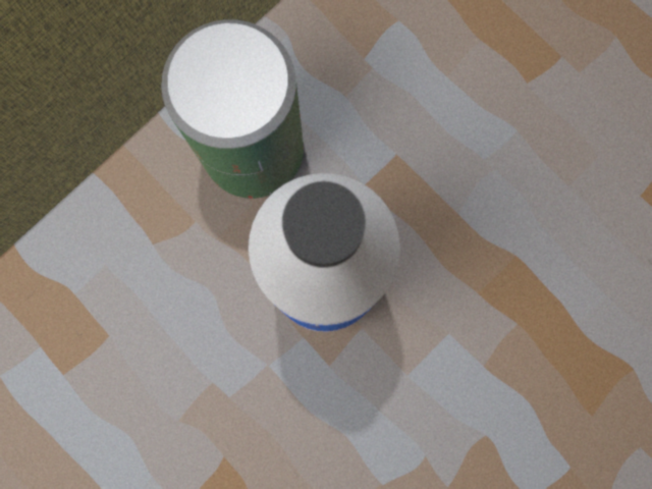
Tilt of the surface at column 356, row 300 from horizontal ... 63°
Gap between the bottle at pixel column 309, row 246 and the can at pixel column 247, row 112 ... 3.0 centimeters
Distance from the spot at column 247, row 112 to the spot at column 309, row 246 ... 11.5 centimeters
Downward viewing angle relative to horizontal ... 81°
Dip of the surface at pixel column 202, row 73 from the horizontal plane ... 0°
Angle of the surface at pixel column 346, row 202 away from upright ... 90°
